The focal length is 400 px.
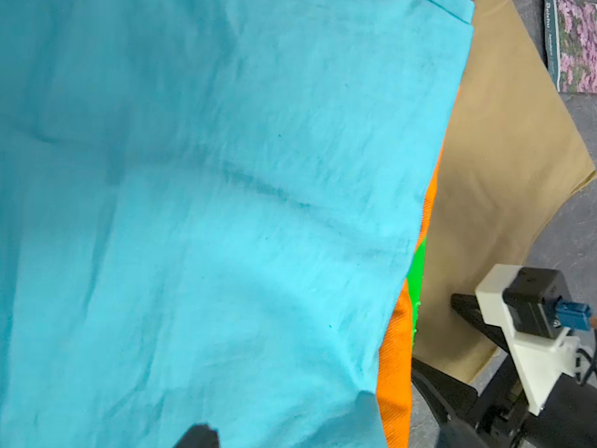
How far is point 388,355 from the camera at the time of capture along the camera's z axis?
0.727 feet

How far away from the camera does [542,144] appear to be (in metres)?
0.477

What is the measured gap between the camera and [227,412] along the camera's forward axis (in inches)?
6.59

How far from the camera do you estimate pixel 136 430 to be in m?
0.156

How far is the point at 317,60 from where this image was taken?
17.3cm

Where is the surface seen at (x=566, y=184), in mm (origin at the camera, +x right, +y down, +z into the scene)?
(352, -49, 506)

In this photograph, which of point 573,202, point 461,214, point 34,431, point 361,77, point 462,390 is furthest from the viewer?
point 573,202

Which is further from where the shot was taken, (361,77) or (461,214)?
(461,214)

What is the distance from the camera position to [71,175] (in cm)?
14.7

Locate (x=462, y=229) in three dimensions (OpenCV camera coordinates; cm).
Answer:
(17.0, 0.5, 40.5)

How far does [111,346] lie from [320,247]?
91mm

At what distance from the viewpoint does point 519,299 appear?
0.246 metres

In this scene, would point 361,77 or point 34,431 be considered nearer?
point 34,431

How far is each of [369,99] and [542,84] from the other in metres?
0.396

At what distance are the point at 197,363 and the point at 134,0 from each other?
0.135 meters

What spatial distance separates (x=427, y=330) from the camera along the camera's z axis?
384mm

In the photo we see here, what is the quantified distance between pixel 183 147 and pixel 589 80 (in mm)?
595

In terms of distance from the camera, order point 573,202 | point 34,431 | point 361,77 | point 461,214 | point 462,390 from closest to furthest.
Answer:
point 34,431 < point 361,77 < point 462,390 < point 461,214 < point 573,202

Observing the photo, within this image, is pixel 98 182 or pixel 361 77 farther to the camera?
pixel 361 77

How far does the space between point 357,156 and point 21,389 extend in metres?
0.153

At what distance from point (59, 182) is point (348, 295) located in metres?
0.129

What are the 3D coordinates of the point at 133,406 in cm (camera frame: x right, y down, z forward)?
(-6.2, 6.4, 15.6)

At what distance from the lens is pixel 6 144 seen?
0.142 metres
